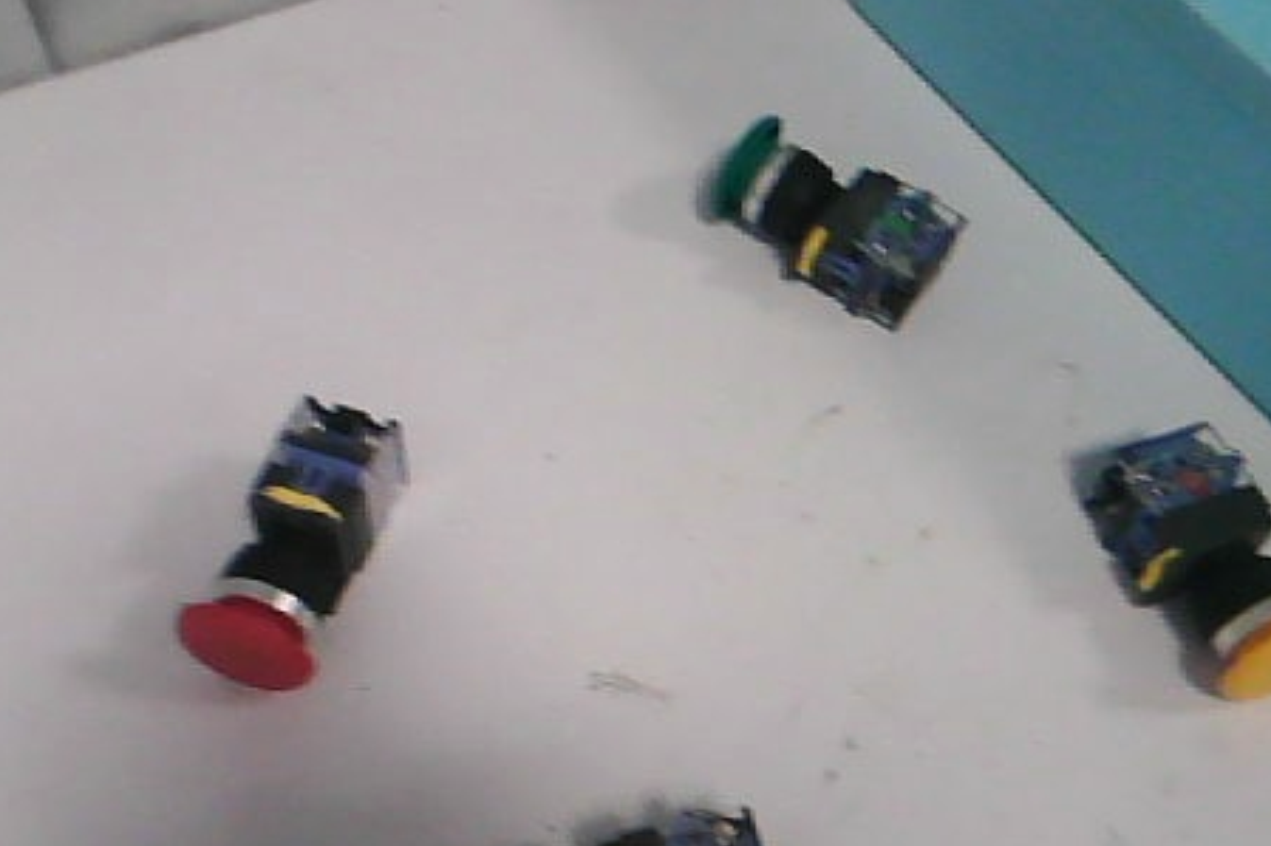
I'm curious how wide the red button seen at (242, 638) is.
about 3.6 centimeters
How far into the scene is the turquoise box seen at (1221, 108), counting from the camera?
about 39.8 centimeters
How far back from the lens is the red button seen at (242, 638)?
about 35.0 centimeters
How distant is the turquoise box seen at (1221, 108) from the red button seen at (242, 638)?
about 30.7 centimeters
